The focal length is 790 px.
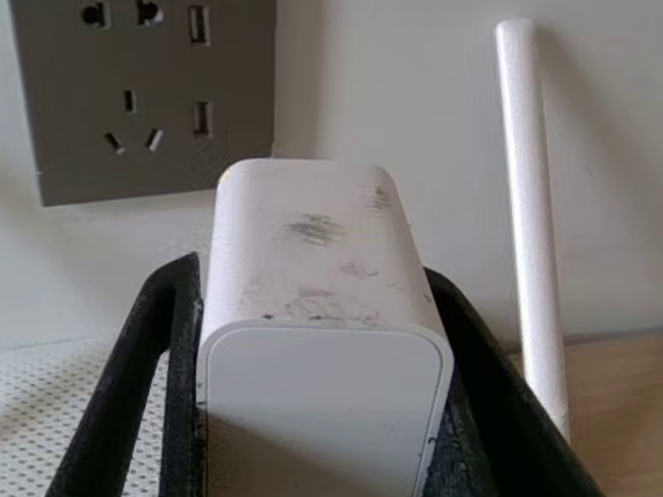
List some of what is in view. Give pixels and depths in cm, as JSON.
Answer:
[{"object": "adapter", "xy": [316, 406], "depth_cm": 9.4}, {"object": "wall socket", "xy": [142, 62], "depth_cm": 26.9}]

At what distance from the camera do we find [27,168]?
0.920ft

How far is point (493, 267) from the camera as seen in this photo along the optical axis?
376mm

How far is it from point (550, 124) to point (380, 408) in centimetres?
28.4

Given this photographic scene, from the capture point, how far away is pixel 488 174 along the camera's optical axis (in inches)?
13.81

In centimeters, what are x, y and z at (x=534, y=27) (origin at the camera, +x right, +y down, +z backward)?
(7.4, -8.2, -31.4)

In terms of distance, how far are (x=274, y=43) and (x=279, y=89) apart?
0.80 inches

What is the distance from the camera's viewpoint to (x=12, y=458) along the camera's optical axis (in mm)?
280

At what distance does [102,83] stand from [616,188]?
24.0 centimetres

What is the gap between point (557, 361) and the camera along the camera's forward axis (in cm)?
30.9

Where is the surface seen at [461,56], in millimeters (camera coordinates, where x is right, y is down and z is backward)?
(49, -74, -324)

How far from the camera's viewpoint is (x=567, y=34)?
338mm

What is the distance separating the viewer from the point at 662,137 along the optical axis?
0.379 meters

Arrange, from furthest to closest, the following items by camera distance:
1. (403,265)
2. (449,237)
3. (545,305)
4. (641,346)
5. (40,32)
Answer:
1. (641,346)
2. (449,237)
3. (545,305)
4. (40,32)
5. (403,265)

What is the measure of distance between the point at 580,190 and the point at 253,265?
0.305 metres

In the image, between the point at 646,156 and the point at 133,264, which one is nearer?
the point at 133,264

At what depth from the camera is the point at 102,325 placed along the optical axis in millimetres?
325

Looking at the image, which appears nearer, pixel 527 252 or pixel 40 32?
pixel 40 32
